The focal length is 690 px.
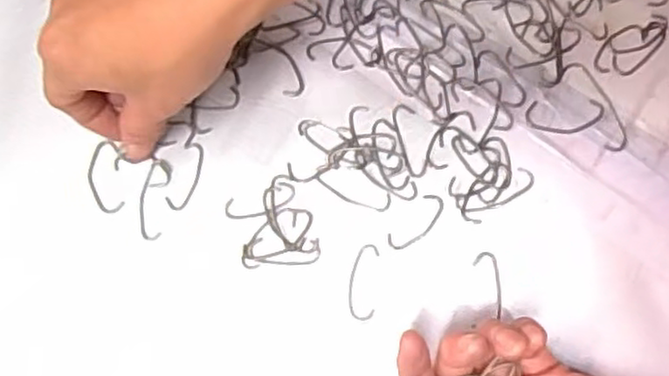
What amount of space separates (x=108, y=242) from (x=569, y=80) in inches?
9.72

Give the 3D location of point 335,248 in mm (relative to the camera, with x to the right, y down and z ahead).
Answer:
(1, 30, 337)

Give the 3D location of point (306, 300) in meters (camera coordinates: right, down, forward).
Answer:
(-0.013, 0.055, 0.335)

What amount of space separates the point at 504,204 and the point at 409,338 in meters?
0.089

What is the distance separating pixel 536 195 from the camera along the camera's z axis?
0.341 metres

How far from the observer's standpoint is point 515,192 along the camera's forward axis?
13.40 inches

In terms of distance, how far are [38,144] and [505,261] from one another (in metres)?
0.243

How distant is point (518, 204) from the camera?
340 millimetres

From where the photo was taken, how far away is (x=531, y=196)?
13.41 inches

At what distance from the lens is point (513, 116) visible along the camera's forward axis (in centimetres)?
34.7

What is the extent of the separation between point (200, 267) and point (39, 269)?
84 mm

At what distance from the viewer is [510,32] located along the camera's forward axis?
0.357 metres

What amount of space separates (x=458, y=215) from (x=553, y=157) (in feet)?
0.184

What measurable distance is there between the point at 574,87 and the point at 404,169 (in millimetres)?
96

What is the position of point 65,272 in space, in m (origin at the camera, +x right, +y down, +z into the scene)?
(-0.135, 0.042, 0.346)

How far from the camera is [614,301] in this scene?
33.0cm

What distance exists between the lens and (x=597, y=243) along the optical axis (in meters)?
0.336

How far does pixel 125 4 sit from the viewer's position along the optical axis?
0.257 metres
